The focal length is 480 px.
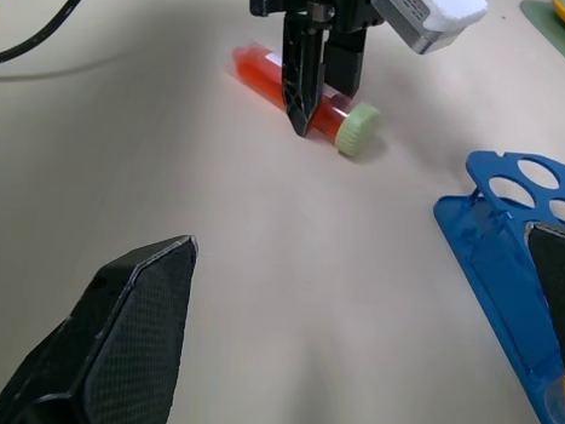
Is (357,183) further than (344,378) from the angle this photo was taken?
Yes

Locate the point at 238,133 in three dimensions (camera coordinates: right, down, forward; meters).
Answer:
(-0.026, -0.047, 0.292)

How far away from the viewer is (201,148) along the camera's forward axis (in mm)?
274

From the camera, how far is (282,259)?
0.762 ft

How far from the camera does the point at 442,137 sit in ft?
1.134

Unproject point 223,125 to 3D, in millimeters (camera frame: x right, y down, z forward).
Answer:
(-35, -52, 293)

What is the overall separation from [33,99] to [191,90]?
90 millimetres

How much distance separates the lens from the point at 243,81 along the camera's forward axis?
0.331 m

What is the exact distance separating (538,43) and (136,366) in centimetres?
63.6

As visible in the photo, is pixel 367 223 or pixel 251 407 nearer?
pixel 251 407

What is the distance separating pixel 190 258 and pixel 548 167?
0.825 ft

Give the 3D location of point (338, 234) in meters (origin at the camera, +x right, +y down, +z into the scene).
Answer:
(0.030, 0.012, 0.255)

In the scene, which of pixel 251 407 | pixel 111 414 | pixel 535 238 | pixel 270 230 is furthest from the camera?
pixel 270 230

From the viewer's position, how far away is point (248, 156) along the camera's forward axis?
279 mm

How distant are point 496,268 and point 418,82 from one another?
0.208m

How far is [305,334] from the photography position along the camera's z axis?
8.14 inches

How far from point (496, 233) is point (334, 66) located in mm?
150

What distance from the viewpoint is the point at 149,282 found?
0.248 feet

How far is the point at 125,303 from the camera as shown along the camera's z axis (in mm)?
68

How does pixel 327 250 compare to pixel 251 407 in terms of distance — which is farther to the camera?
pixel 327 250

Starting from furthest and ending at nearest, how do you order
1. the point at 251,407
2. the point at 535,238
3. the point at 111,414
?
the point at 251,407 → the point at 535,238 → the point at 111,414

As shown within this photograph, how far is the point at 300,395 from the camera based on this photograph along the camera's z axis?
0.188m
